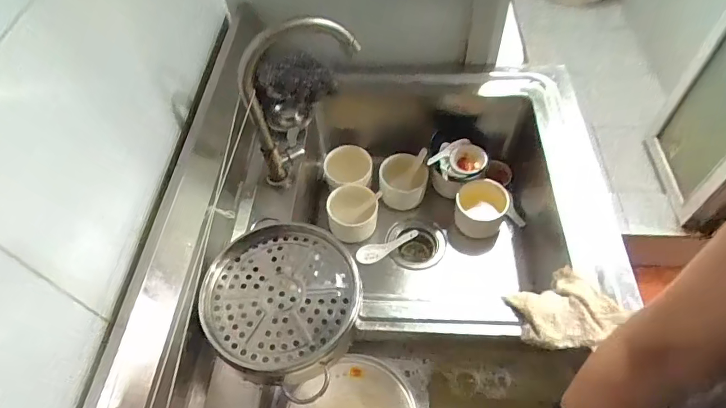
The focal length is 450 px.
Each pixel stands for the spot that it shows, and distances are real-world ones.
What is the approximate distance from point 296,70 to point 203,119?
0.229 m

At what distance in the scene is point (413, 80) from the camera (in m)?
0.836

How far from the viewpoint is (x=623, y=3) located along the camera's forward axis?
1595 mm

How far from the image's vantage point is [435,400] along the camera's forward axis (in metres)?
0.594

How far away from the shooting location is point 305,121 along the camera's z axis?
2.576ft

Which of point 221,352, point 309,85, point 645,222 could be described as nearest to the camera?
point 221,352

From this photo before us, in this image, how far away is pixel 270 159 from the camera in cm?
67.0

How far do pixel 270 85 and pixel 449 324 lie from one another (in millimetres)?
494

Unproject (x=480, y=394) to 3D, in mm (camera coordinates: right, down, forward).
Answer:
(156, 252, 592)

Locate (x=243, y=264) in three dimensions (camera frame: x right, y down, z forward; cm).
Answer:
(-15.4, 7.8, 57.6)

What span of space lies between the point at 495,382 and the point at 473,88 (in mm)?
518

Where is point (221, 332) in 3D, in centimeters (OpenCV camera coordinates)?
(-16.6, 15.1, 52.6)

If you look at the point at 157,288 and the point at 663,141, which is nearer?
the point at 157,288

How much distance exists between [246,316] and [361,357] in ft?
0.561

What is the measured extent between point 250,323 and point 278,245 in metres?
0.109

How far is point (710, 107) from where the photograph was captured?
126.9cm

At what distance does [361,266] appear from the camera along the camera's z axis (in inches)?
31.93

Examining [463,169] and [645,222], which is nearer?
[463,169]

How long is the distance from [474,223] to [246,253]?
437 millimetres

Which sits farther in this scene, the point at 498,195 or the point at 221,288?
the point at 498,195

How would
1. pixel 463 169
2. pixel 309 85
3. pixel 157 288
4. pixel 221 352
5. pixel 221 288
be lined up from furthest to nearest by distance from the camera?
1. pixel 463 169
2. pixel 309 85
3. pixel 157 288
4. pixel 221 288
5. pixel 221 352

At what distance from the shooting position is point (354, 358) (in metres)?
0.607

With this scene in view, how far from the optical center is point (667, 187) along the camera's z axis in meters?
1.320
